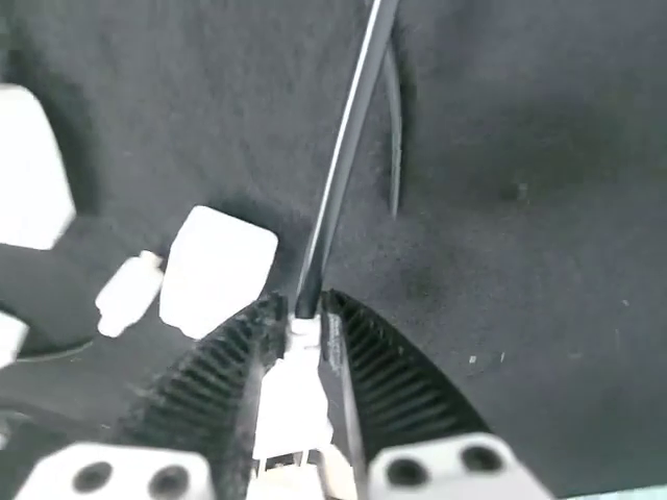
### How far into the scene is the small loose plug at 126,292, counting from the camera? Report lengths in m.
Roughly 0.166 m from the viewpoint.

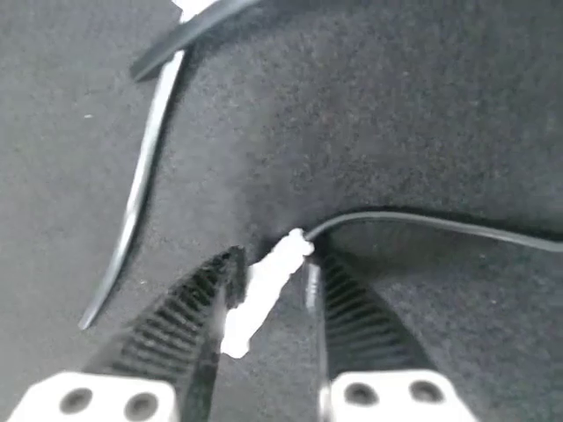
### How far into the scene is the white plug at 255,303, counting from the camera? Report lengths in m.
Roughly 0.126 m from the viewpoint.

